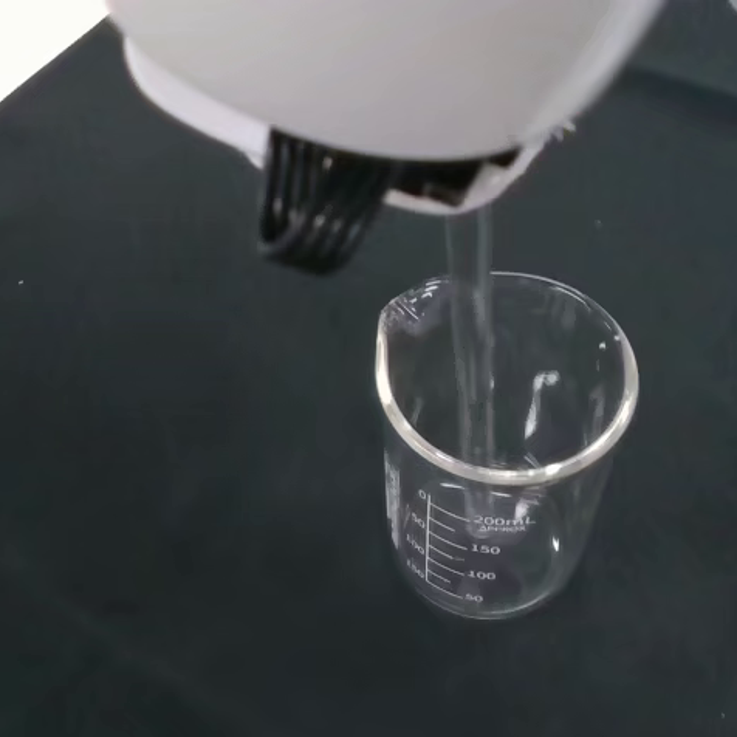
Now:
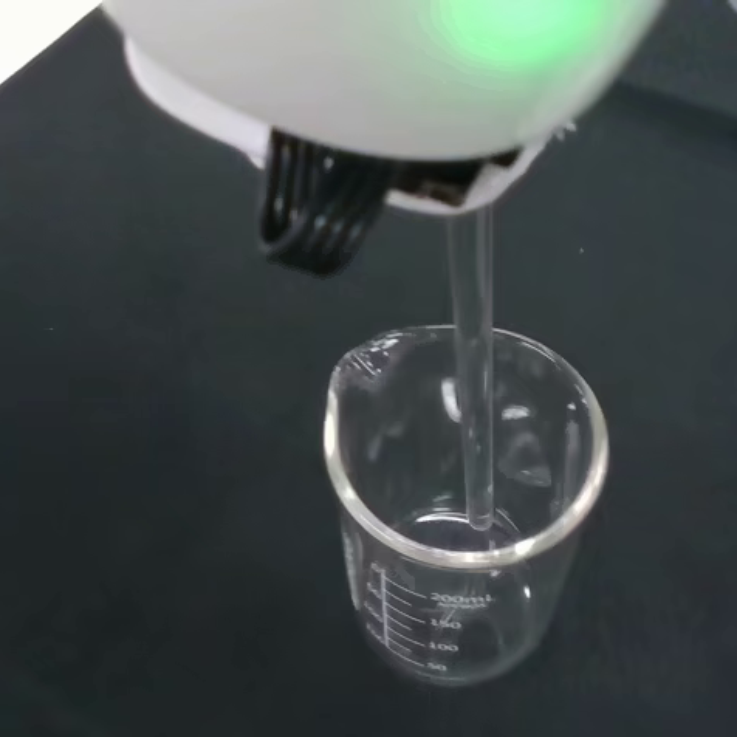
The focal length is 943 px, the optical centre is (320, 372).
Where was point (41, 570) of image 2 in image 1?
[94, 517]
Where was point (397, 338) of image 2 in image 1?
[435, 285]
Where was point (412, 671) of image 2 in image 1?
[449, 607]
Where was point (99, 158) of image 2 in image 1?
[138, 140]
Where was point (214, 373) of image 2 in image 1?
[253, 338]
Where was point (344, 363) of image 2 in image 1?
[389, 308]
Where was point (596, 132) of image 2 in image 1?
[614, 115]
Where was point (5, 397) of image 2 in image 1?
[55, 360]
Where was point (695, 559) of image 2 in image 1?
[713, 506]
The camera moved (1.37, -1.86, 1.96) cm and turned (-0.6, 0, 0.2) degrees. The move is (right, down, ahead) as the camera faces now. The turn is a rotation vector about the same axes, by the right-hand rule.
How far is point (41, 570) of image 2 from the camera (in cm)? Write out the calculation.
Match in image 1: (94, 517)
Lens distortion: small
Without the rotation = (94, 517) rotated by (0.6, 0, -0.2) degrees = (95, 508)
Parallax in y = 508 - 570 = -62 px
Pixels from centre = 508 - 372 = 136 px
Depth = (focal length * move down - pixels from centre * move ahead) / parallax = (943 * (-1.86) - 136 * 1.96) / (-62) = (-1753.98 - 266.56) / (-62) = -2020.54 / (-62) = 32.6 cm
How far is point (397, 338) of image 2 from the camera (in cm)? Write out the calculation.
Match in image 1: (435, 285)
Lens distortion: small
Without the rotation = (435, 285) rotated by (0.6, 0, -0.2) degrees = (435, 275)
Parallax in y = 275 - 338 = -63 px
Pixels from centre = 275 - 372 = -97 px
Depth = (focal length * move down - pixels from centre * move ahead) / parallax = (943 * (-1.86) - (-97) * 1.96) / (-63) = (-1753.98 - (-190.12)) / (-63) = -1563.86 / (-63) = 24.8 cm
